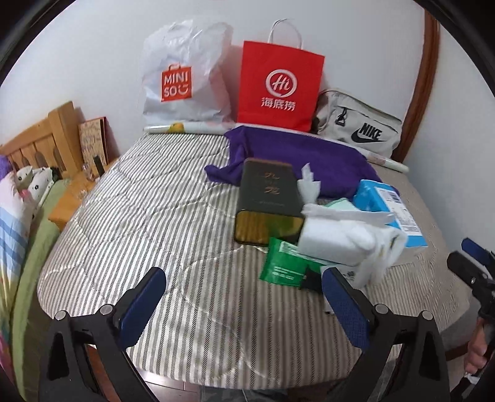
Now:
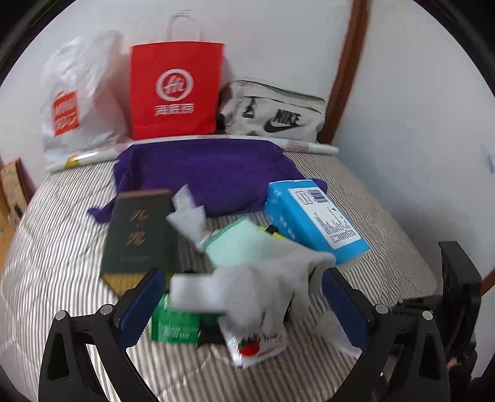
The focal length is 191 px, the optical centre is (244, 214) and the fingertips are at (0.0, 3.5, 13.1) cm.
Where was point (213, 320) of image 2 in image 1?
[317, 268]
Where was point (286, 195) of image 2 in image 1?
[373, 191]
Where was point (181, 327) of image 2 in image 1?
[289, 270]
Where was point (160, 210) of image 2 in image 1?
[287, 176]
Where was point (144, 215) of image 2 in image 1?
[276, 177]
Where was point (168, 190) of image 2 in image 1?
[290, 165]
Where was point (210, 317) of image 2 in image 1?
[315, 265]
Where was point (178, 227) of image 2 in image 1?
[302, 192]
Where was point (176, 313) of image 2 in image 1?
[289, 255]
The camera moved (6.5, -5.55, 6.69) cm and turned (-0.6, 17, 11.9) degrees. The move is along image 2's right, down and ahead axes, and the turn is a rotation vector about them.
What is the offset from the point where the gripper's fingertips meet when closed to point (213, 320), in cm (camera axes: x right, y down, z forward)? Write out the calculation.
Match in image 1: (317, 268)
Lens distortion: too large to triangulate
Depth ≈ 17.1 cm
Right of the camera ≈ -3.2 cm
Down from the camera ≈ 10.9 cm
From the fingertips = (right, down, depth) - fingertips = (-3.2, 10.9, 17.1) - (0.0, 3.5, 13.1) = (-3.2, 7.4, 4.0) cm
Between the fingers? no
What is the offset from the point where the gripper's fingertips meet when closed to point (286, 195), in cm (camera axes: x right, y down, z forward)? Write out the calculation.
Match in image 1: (373, 191)
Lens distortion: too large to triangulate
Depth ≈ 26.5 cm
Right of the camera ≈ 6.0 cm
Down from the camera ≈ -2.6 cm
From the fingertips = (right, down, depth) - fingertips = (6.0, -2.6, 26.5) - (0.0, 3.5, 13.1) = (6.0, -6.1, 13.4) cm
Between the fingers? no
